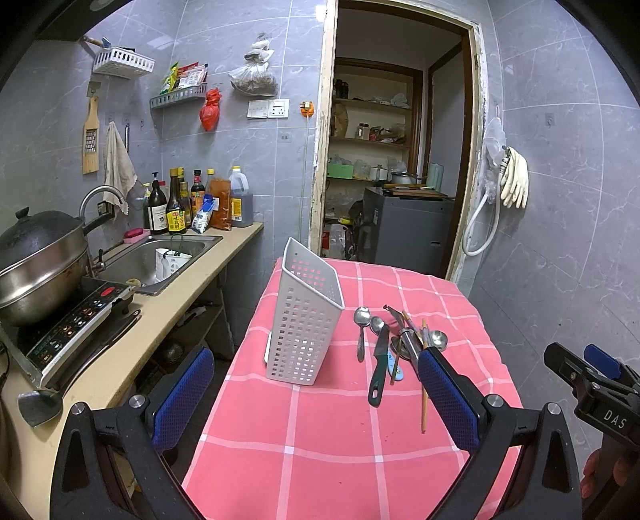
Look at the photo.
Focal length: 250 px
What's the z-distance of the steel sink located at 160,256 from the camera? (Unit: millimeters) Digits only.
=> 744
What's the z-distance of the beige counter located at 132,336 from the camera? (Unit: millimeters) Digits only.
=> 348
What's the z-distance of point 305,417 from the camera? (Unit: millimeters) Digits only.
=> 273
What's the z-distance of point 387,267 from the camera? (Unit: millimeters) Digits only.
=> 665
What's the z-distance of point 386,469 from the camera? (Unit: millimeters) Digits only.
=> 209
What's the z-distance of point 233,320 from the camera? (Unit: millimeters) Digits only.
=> 1281
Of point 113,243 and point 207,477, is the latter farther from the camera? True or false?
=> false
